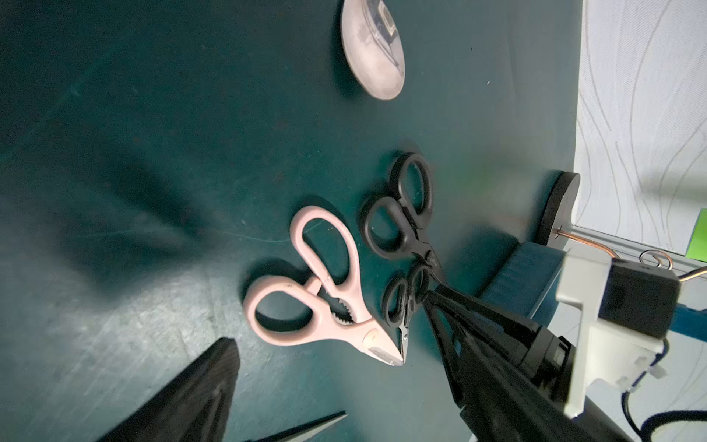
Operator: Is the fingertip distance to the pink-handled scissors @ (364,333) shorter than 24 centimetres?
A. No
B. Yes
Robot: B. Yes
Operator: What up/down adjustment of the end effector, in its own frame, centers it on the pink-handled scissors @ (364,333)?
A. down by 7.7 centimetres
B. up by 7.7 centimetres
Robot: A. down by 7.7 centimetres
